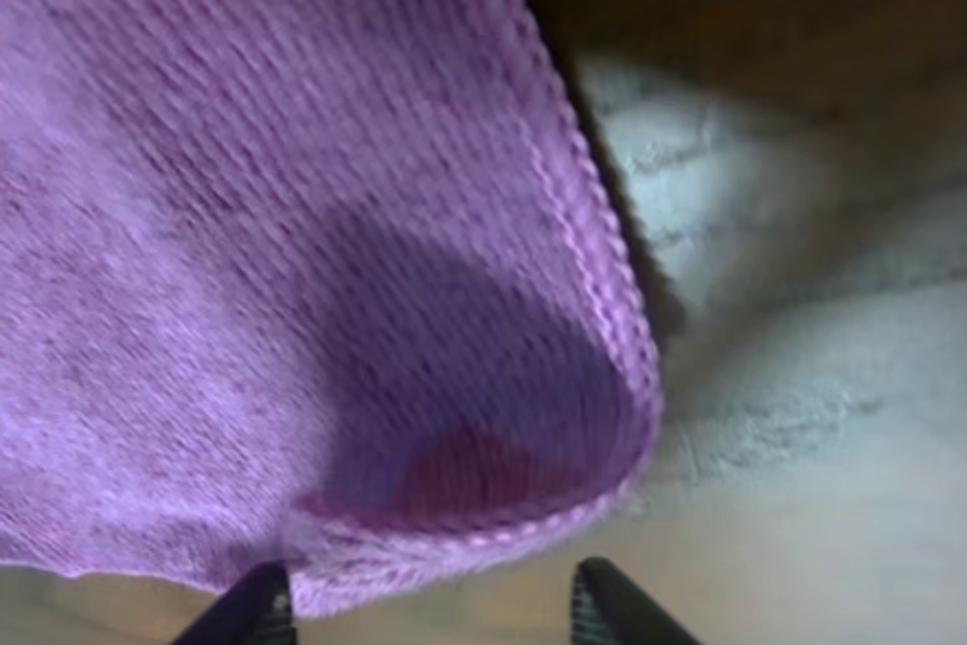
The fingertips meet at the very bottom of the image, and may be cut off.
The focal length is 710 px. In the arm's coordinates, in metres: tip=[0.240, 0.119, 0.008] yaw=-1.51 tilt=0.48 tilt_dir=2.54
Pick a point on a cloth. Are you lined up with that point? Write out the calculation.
Cloth: at (189, 319)
Going straight down, the gripper lands at: (448, 535)
Error right in the picture: about -0.042 m
Error up in the picture: about 0.022 m
Picture right, in the arm's axes = (cos(yaw), sin(yaw)) = (cos(-1.51), sin(-1.51)) = (0.061, -0.998)
Picture up, in the arm's axes = (-sin(yaw), cos(yaw)) = (0.998, 0.061)
Move = error right * picture right + error up * picture up = -0.042 * (0.061, -0.998) + 0.022 * (0.998, 0.061) = (0.019, 0.043) m
Target = tip + move = (0.240, 0.119) + (0.019, 0.043) = (0.259, 0.162) m
Length of the move = sqrt(0.019^2 + 0.043^2) = 0.047 m
Lined up (within 0.02 m)? 0.047 >= 0.02, so no
